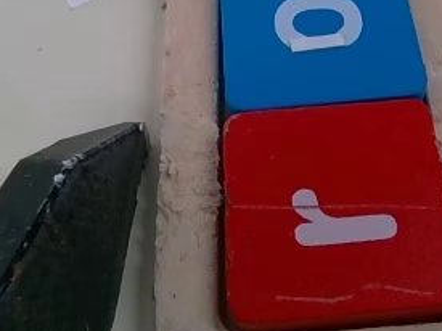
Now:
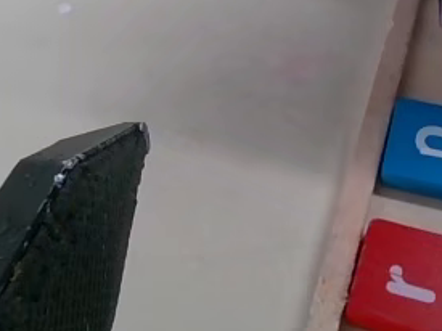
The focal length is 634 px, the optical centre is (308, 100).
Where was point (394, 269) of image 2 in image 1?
moved
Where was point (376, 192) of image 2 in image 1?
moved
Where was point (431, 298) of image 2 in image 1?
moved
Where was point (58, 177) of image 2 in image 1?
on the gripper
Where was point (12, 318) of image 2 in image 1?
on the gripper
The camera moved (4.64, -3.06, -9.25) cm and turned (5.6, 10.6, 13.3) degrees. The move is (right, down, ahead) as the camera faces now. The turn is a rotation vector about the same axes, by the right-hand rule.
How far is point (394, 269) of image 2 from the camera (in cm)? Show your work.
Same point in image 1: it moved, so can't triangulate
Depth ≈ 17.5 cm
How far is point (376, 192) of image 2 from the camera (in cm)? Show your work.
Same point in image 1: it moved, so can't triangulate
Depth ≈ 19.8 cm
